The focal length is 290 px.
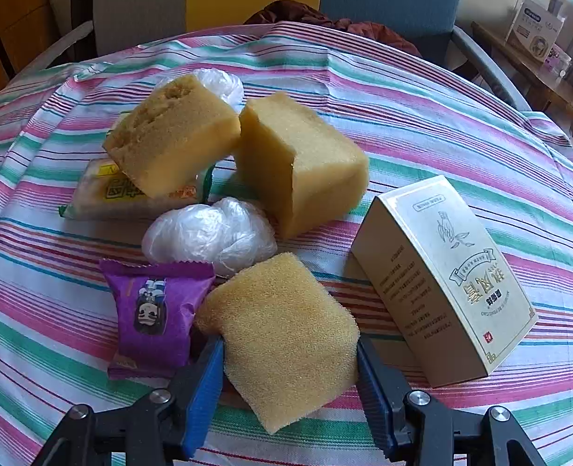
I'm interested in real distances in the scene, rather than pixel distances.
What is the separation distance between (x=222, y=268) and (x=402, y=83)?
0.292m

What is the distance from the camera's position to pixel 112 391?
0.115 m

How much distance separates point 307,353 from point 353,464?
0.233 ft

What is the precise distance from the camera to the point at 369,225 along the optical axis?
0.142m

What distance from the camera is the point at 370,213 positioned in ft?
0.454

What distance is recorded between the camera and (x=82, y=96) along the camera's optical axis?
0.266 meters

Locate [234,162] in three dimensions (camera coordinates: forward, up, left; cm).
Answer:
(18.8, 4.8, 3.5)

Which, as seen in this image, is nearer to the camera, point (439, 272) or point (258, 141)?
point (439, 272)

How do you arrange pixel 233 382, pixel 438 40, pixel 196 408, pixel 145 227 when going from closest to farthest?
pixel 196 408 → pixel 233 382 → pixel 145 227 → pixel 438 40

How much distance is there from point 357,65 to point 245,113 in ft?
0.669

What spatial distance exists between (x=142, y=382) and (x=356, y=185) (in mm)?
160

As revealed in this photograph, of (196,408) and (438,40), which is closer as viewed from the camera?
(196,408)

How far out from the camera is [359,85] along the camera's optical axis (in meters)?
0.269

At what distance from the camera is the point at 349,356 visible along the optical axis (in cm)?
10.3

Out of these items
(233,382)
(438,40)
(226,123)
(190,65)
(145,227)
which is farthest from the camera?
(438,40)

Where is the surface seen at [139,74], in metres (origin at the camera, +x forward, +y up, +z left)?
(0.267, 0.191, 0.170)

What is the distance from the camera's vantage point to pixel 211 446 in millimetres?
107

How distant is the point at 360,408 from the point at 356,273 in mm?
76

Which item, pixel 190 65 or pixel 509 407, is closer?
pixel 509 407

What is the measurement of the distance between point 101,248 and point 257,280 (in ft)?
0.375

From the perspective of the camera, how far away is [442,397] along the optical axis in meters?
0.123

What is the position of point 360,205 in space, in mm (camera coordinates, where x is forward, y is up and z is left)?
(189, 19, -49)

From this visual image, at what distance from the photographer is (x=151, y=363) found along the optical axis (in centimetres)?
10.5
